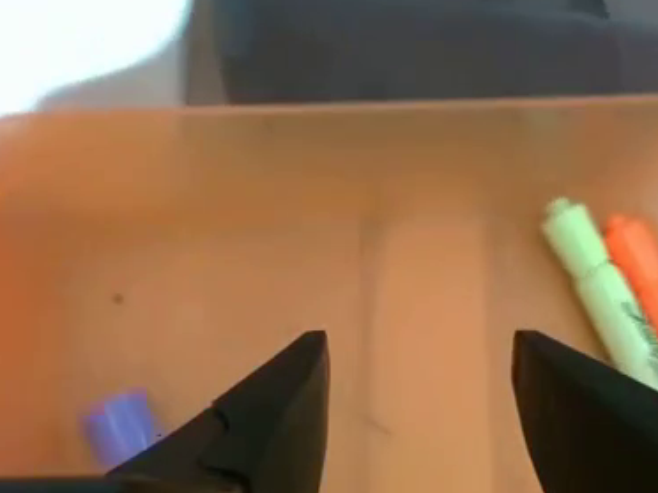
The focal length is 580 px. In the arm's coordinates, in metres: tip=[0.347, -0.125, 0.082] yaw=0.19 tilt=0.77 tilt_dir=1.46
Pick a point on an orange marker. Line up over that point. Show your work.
Orange marker: at (632, 244)
Spot straight below the gripper: (323, 405)
Offset right in the image ≈ 0.111 m
Offset up in the image ≈ 0.059 m
Image right, in the arm's axes = (cos(yaw), sin(yaw)) = (cos(0.19), sin(0.19)) = (0.982, 0.189)
Image up, in the arm's axes = (-sin(yaw), cos(yaw)) = (-0.189, 0.982)
Move = offset right * image right + offset up * image up = 0.111 * (0.982, 0.189) + 0.059 * (-0.189, 0.982) = (0.098, 0.079) m
Target = tip + move = (0.347, -0.125) + (0.098, 0.079) = (0.445, -0.046) m
Length of the move = sqrt(0.098^2 + 0.079^2) = 0.126 m
Lined up before moving (within 0.02 m)? 0.126 >= 0.02, so no
